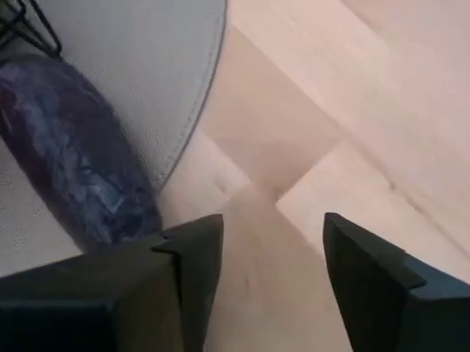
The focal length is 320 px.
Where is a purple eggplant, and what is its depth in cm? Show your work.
Position in the image: (57, 123)
Endpoints: (28, 177), (118, 124)
Span in pixels = sqrt((118 - 28)^2 + (177 - 124)^2) = 104 px
Actual span: about 4.2 cm
Depth = focal length * actual span / span in pixels = 320 * 4.2 / 104 = 12.9 cm
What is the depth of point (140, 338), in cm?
4.5
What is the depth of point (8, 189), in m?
0.16
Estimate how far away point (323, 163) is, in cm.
14.6
